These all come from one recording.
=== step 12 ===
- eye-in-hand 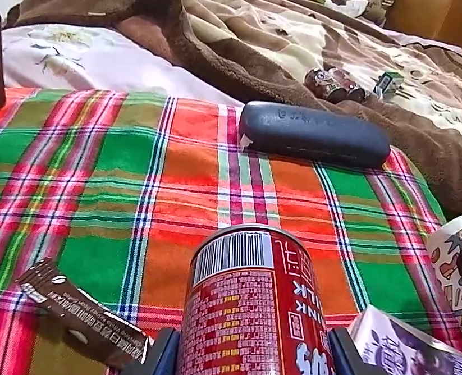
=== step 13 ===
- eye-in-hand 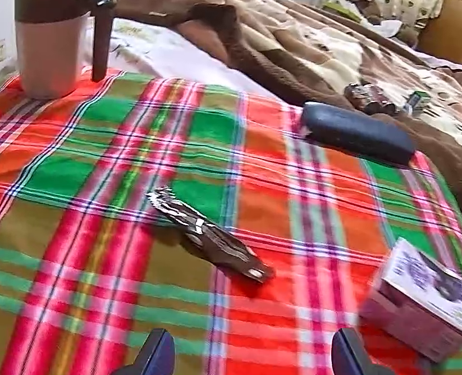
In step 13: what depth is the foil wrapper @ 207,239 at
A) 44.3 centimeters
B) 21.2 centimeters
B
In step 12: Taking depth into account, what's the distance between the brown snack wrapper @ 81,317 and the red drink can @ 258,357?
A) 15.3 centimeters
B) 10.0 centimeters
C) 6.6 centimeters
B
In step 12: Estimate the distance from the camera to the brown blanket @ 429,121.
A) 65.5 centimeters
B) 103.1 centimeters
A
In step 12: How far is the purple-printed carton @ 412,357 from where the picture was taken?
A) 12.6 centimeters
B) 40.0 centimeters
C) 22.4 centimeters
A
